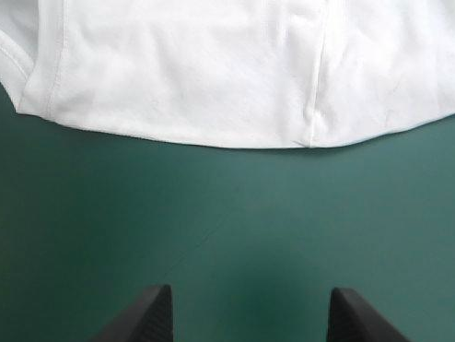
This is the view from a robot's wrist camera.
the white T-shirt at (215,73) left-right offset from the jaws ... 2.1 cm left
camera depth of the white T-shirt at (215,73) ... 29.5 cm
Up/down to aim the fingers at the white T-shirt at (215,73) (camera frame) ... up
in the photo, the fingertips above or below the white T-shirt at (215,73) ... below
